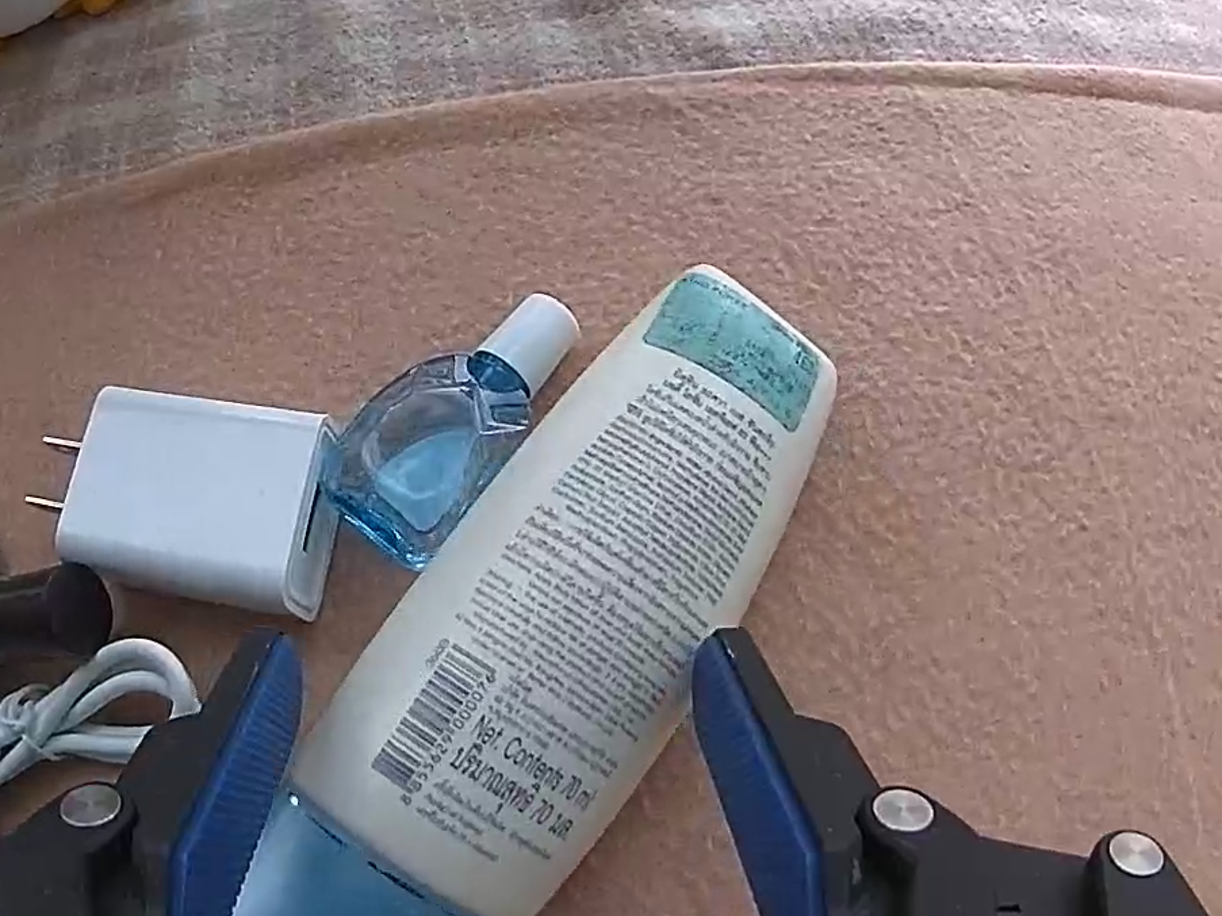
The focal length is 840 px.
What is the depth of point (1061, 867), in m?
0.065
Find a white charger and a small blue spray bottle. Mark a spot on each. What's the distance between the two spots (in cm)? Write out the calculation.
White charger: at (192, 499), depth: about 13.5 cm
Small blue spray bottle: at (433, 437), depth: about 14.5 cm
Difference in the image plane: about 4.2 cm
Depth difference = 14.5 - 13.5 = 1.0 cm
Distance = sqrt(difference in the image plane^2 + depth difference^2) = sqrt(4.2^2 + 1.0^2) = 4.3 cm
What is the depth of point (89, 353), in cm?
17.4
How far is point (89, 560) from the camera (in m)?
0.134
